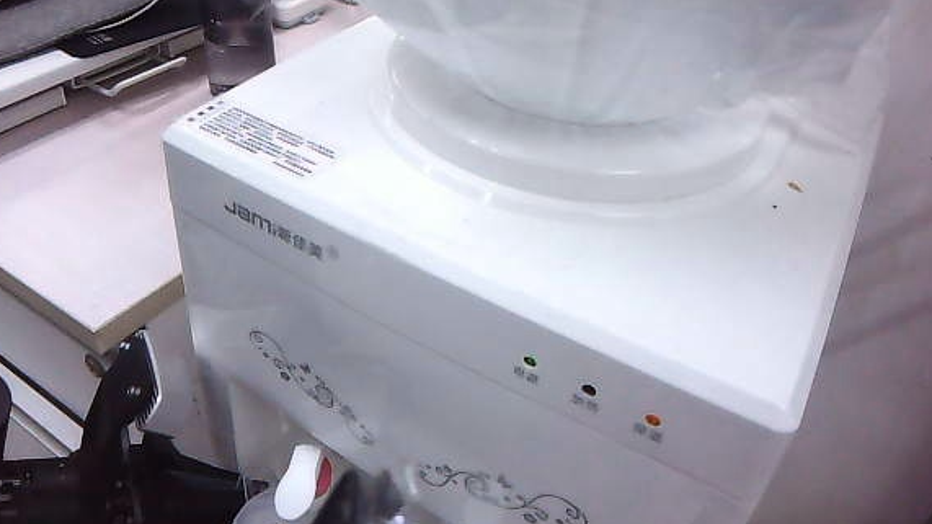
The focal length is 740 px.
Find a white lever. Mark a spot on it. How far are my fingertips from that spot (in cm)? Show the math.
Where the fingertips would meet: at (359, 479), depth ≈ 9.6 cm
White lever: at (297, 487), depth ≈ 38.3 cm
Ahead = object depth - fingertip depth = 38.3 - 9.6 = 28.7 cm
Right of the fingertips ≈ -5.9 cm
Down from the fingertips ≈ 11.6 cm
Distance = √(ahead² + right² + down²) = √(28.7² + (-5.9)² + 11.6²) = 31.5 cm
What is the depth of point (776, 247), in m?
0.304
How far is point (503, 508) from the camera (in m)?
0.331
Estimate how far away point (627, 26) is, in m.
0.253
